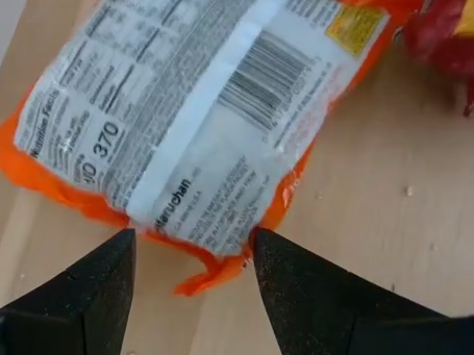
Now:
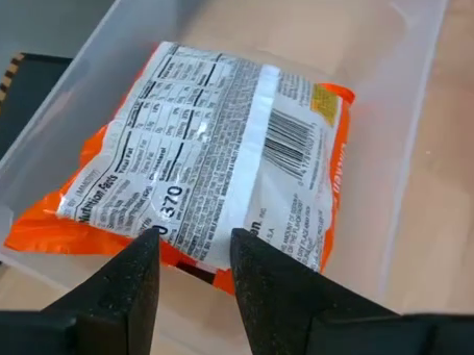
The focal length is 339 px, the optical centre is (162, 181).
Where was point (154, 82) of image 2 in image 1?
out of view
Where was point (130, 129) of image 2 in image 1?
moved
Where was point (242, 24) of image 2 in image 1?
out of view
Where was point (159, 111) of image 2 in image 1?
moved
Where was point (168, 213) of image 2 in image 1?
moved
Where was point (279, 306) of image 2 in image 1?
on the gripper
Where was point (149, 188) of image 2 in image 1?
moved
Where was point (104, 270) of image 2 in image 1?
on the gripper
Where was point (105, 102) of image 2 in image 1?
out of view
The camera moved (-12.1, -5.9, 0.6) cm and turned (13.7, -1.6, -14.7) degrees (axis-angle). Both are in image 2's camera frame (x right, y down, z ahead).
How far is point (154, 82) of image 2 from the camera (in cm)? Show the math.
Match in image 1: out of view, so can't triangulate
Estimated depth ≈ 14.6 cm
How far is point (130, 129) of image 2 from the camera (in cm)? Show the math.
Match in image 1: it moved, so can't triangulate
Estimated depth ≈ 13.3 cm
